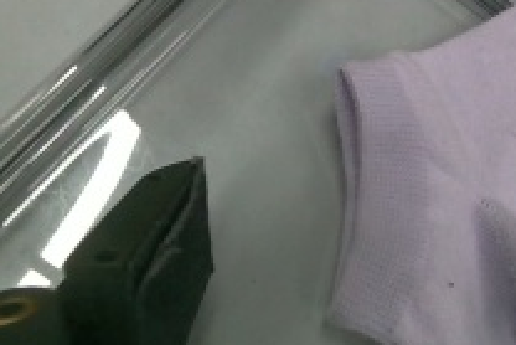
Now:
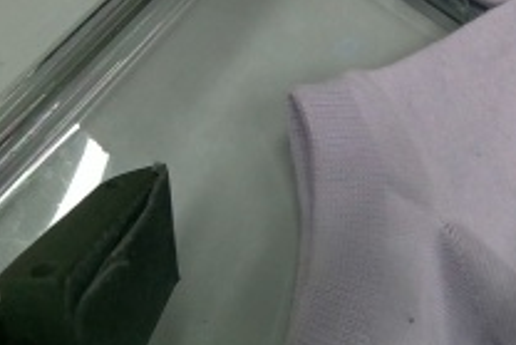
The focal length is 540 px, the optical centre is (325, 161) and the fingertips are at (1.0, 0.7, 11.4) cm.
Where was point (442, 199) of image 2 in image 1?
[480, 175]
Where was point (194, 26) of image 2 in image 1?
[245, 5]
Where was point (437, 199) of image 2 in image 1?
[475, 175]
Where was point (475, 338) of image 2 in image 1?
[508, 306]
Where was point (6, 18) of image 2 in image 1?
out of view
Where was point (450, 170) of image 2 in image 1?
[487, 148]
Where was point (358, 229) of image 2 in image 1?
[401, 199]
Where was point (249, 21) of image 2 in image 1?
[297, 2]
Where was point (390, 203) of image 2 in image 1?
[431, 176]
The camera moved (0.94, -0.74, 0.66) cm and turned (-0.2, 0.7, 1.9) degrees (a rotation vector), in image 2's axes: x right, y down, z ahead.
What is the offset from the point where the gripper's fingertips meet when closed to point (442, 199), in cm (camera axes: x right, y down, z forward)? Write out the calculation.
In image 1: (480, 175)
Lens distortion: small
Without the rotation = (480, 175) rotated by (0.2, -0.7, -1.9) degrees = (473, 168)
Disparity in x = 473 - 442 = 31 px
Pixels from centre = 473 - 325 = 148 px
Depth = (focal length · move right - pixels from centre · move ahead) / disparity = (540 · 0.94 - 148 · 0.66) / 31 = (507.6 - 97.68) / 31 = 409.92 / 31 = 13.2 cm
Right of the camera = (x - centre x) · depth / focal length = (442 - 325) · 13.2 / 540 = 2.9 cm
Down from the camera = (y - centre y) · depth / focal length = (199 - 161) · 13.2 / 540 = 0.9 cm
Offset = (right, down, depth) - fingertips = (2.9, 0.9, 13.2) - (1.0, 0.7, 11.4) = (1.9, 0.2, 1.8) cm
Is that point where the fingertips would close? no
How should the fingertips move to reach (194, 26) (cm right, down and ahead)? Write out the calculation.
In image 1: (245, 5)
Lens distortion: small
Without the rotation = (245, 5) rotated by (0.2, -0.7, -1.9) degrees = (233, 6)
Disparity in x = 233 - 194 = 39 px
Pixels from centre = 233 - 325 = -92 px
Depth = (focal length · move right - pixels from centre · move ahead) / disparity = (540 · 0.94 - (-92) · 0.66) / 39 = (507.6 - (-60.72)) / 39 = 568.32 / 39 = 14.6 cm
Right of the camera = (x - centre x) · depth / focal length = (194 - 325) · 14.6 / 540 = -3.5 cm
Down from the camera = (y - centre y) · depth / focal length = (26 - 161) · 14.6 / 540 = -3.6 cm
Offset = (right, down, depth) - fingertips = (-3.5, -3.6, 14.6) - (1.0, 0.7, 11.4) = (-4.5, -4.3, 3.2) cm
Is that point where the fingertips would close? no
